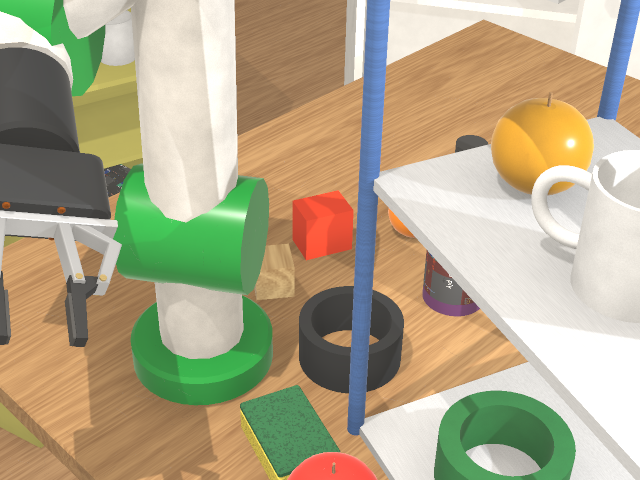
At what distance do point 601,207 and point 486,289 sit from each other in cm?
9.1

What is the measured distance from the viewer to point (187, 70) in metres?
0.752

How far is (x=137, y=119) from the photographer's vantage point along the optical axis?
2170mm

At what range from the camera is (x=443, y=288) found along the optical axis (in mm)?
1005

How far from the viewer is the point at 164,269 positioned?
84.4 centimetres

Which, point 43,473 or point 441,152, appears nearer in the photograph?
point 441,152

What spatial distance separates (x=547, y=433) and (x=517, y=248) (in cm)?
23.0

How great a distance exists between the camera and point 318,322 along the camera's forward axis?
0.975 meters

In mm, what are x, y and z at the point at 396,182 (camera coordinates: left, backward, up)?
(-55, -726, 42)

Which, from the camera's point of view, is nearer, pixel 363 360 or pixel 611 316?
pixel 611 316

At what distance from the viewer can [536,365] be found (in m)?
0.586

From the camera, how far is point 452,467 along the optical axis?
2.597ft

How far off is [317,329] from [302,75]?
222.7 cm

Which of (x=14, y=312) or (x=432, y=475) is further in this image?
(x=14, y=312)

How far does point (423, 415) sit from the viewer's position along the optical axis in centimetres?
89.8

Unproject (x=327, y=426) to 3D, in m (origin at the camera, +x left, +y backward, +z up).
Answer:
(-0.007, -0.899, -0.167)

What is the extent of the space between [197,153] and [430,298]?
33.8 cm
